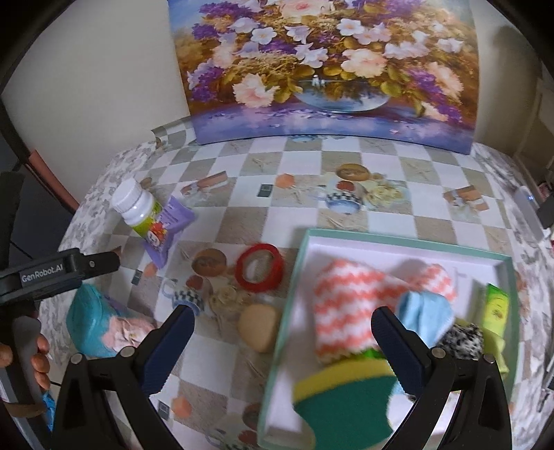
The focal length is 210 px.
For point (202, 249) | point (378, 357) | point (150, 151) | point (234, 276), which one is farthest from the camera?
point (150, 151)

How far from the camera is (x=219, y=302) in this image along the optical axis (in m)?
0.23

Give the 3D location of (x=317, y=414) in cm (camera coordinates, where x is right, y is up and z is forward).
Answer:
(2.5, -11.6, 10.9)

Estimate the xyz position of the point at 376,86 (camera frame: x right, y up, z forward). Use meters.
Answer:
(0.161, 0.266, 0.258)

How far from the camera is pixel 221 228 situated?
0.942ft

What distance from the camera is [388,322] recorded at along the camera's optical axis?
85mm

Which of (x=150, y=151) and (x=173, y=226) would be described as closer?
(x=173, y=226)

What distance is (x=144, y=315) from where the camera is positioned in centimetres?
24.1

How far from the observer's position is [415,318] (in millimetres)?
131

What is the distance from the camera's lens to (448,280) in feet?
0.56

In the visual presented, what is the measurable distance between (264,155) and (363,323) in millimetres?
306

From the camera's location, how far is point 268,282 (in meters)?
0.22

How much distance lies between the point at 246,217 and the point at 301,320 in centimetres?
15.5

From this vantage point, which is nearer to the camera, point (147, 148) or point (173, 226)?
point (173, 226)

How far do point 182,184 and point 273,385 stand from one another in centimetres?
35.7

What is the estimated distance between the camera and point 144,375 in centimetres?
5.4

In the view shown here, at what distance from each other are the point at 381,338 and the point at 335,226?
18.1 centimetres
